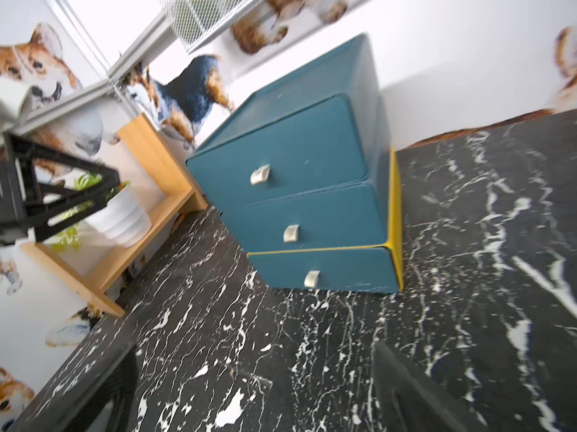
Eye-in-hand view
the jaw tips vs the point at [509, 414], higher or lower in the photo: higher
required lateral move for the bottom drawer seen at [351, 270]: right
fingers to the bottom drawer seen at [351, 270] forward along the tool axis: 16.9 centimeters
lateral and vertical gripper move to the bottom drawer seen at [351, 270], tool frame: right: 10.9 centimeters, down: 9.5 centimeters
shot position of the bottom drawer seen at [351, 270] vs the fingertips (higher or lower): higher
